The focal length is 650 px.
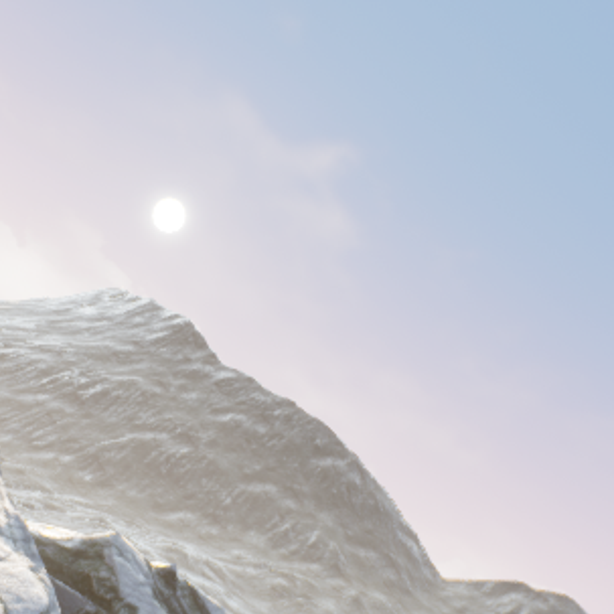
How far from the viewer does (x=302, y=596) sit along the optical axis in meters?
76.0

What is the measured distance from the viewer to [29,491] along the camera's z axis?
6708cm

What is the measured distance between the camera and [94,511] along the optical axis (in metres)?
71.9

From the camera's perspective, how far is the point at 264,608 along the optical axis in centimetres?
6723

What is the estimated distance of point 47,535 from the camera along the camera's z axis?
23.9m

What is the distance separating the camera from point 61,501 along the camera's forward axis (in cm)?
6983

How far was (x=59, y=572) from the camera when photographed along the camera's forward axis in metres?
22.5

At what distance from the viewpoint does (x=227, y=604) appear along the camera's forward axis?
58.2m
